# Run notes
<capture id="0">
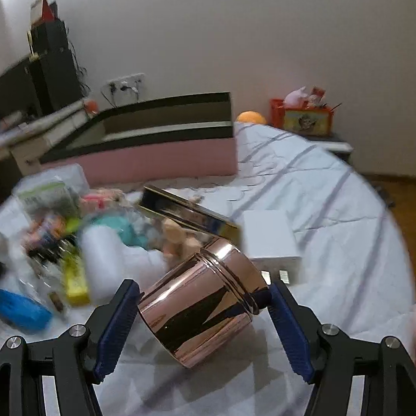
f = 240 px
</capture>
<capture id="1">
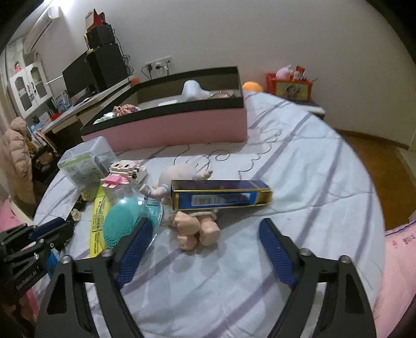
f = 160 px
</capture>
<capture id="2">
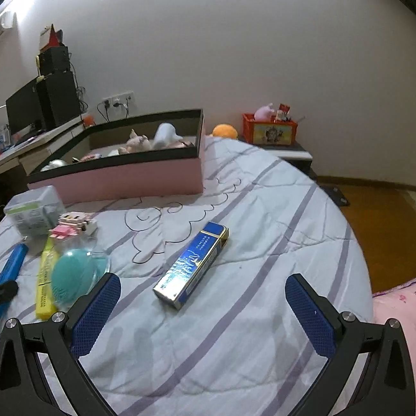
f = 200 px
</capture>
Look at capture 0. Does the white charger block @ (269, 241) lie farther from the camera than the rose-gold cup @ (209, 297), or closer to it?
Farther
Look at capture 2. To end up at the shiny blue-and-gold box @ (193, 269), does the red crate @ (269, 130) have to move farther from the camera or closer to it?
Closer
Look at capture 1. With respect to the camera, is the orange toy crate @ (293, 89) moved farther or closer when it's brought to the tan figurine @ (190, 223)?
Closer
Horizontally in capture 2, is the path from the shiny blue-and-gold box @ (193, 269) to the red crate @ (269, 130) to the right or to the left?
Right
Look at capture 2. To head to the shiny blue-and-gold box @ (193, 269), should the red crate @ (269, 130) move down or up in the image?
Down
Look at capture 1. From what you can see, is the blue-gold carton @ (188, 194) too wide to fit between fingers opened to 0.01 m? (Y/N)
Y
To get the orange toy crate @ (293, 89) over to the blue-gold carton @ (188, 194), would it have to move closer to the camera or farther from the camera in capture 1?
Closer
